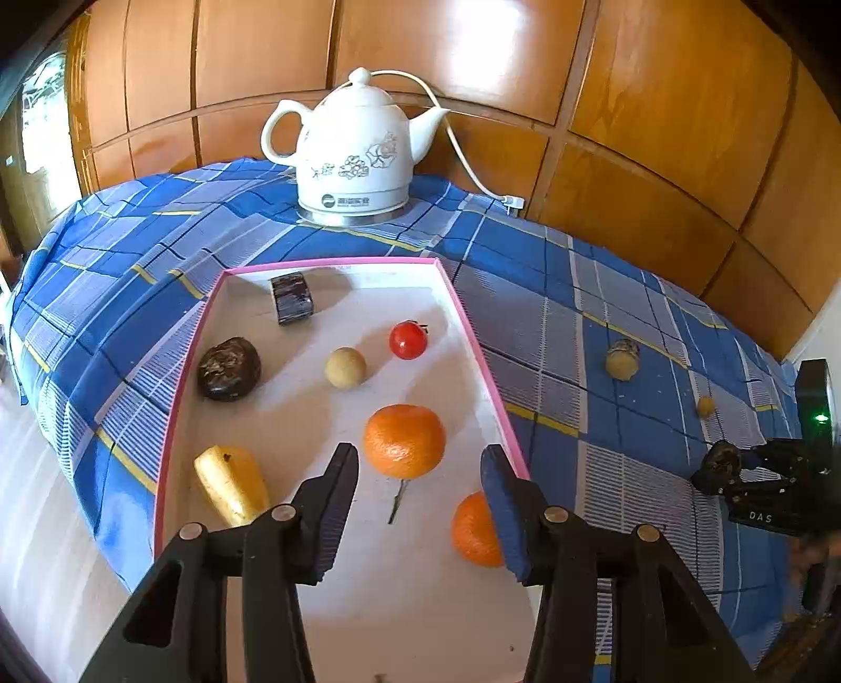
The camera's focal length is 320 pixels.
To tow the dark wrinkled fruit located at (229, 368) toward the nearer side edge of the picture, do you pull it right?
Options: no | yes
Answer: no
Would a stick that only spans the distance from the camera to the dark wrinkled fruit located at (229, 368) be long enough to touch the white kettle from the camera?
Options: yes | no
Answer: no
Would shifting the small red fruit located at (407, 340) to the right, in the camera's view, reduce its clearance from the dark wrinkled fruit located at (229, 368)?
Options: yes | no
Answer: no
